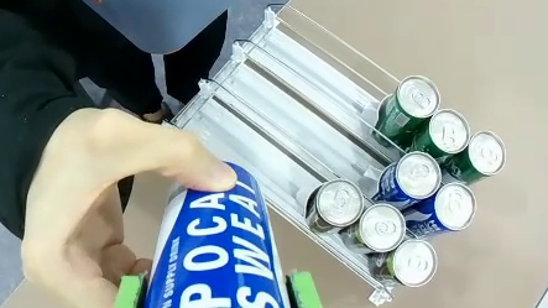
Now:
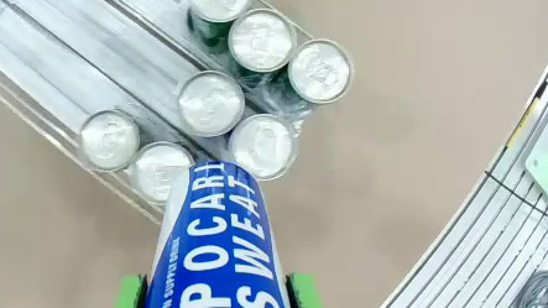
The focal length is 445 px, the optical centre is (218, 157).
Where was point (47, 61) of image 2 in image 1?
[248, 146]
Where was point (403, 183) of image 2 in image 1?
[521, 247]
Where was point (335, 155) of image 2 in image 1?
[473, 226]
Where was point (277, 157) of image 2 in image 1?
[463, 213]
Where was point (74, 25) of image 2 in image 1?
[272, 118]
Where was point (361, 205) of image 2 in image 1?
[493, 265]
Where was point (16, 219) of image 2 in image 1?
hidden
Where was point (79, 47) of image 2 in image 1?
[277, 137]
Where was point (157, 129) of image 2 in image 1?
hidden
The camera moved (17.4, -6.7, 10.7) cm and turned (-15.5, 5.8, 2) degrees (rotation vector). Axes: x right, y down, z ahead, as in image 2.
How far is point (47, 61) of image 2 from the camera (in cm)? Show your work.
Same point in image 1: (248, 146)
Lens distortion: too large to triangulate
Estimated depth ~ 47.7 cm
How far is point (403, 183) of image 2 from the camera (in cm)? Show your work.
Same point in image 1: (521, 247)
Lens distortion: too large to triangulate
Estimated depth ~ 48.8 cm
